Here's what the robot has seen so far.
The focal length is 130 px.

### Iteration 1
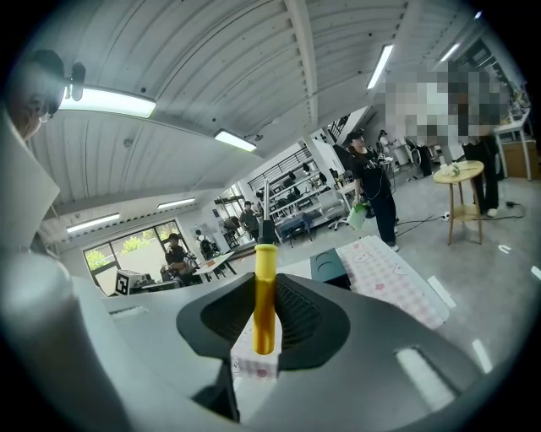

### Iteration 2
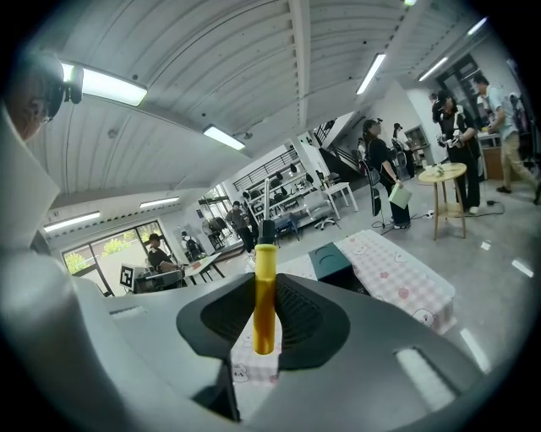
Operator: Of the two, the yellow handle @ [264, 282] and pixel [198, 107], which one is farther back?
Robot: Pixel [198, 107].
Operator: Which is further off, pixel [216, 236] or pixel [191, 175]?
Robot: Pixel [216, 236].
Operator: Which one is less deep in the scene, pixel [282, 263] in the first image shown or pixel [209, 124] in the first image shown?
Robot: Pixel [209, 124] in the first image shown.
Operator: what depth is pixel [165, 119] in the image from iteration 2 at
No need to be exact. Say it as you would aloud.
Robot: One hundred nine centimetres.
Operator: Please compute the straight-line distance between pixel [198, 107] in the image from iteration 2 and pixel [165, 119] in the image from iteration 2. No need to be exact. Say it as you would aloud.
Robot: Fifty-two centimetres.
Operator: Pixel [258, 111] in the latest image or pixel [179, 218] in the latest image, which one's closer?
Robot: Pixel [258, 111] in the latest image.
